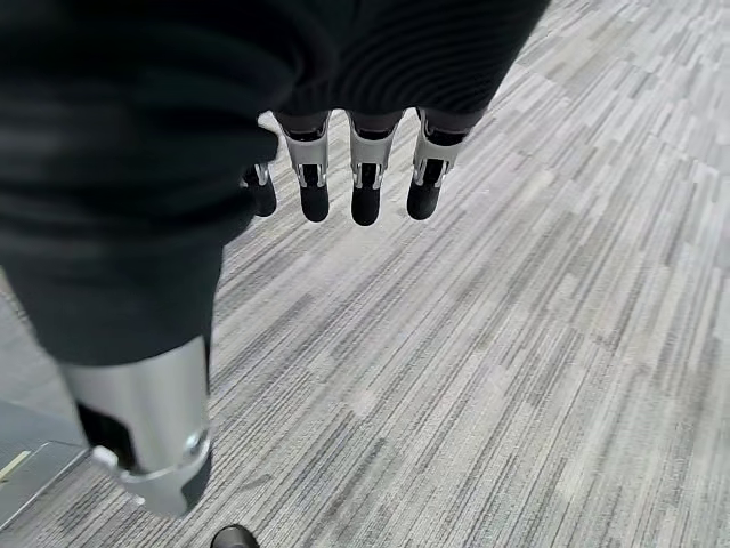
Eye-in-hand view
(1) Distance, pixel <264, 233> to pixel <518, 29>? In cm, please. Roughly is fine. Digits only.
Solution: 72
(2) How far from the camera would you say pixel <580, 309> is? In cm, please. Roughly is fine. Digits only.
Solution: 75
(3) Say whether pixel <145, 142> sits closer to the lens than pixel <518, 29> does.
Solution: yes
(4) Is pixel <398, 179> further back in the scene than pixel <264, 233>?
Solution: yes
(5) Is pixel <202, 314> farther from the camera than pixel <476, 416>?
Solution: no
